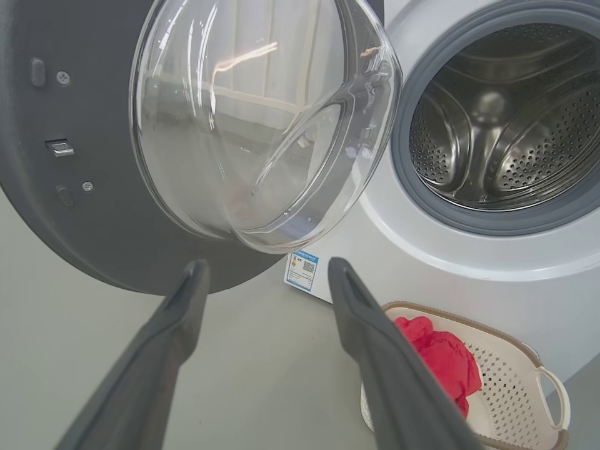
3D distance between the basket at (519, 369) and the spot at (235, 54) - 70.7 centimetres
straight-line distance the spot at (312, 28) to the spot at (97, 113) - 22.2 centimetres
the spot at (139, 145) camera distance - 24.0 centimetres
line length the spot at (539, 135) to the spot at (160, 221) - 88.6 centimetres
